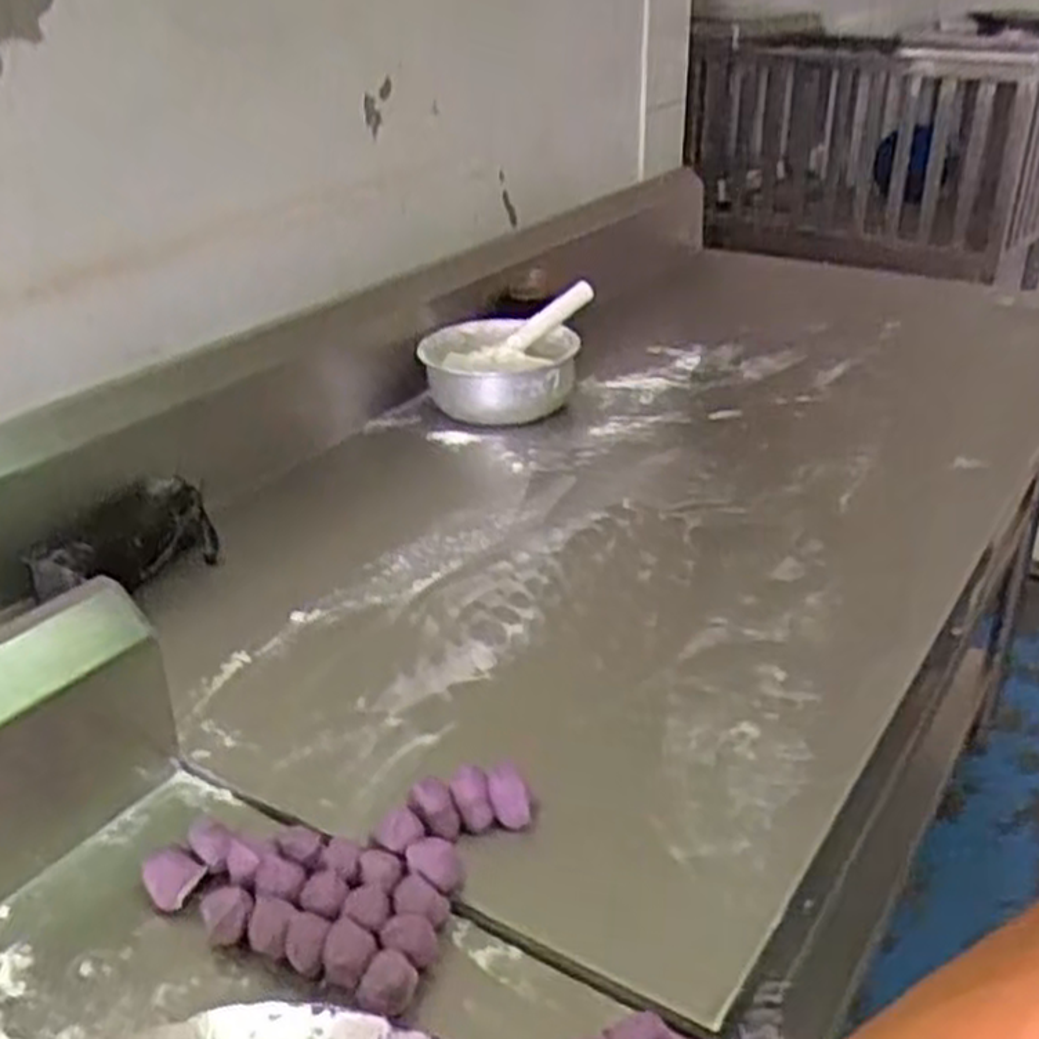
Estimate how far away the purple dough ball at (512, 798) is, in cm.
71.8
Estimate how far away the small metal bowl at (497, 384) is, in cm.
136.5
